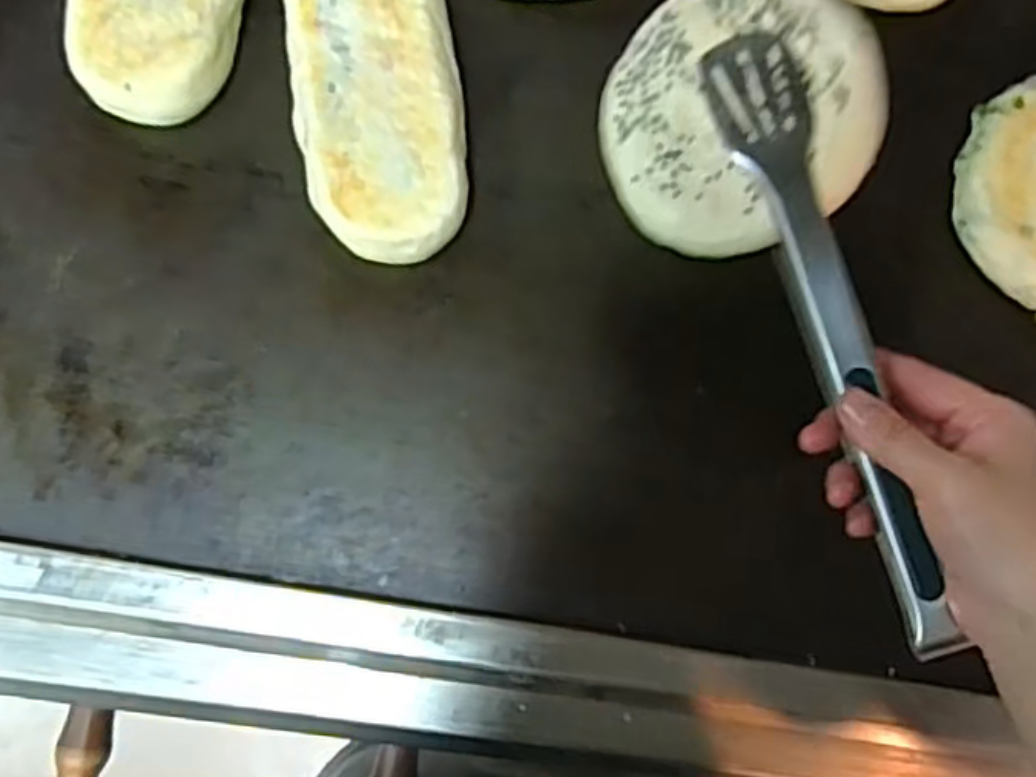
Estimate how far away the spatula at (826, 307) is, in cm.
40.7
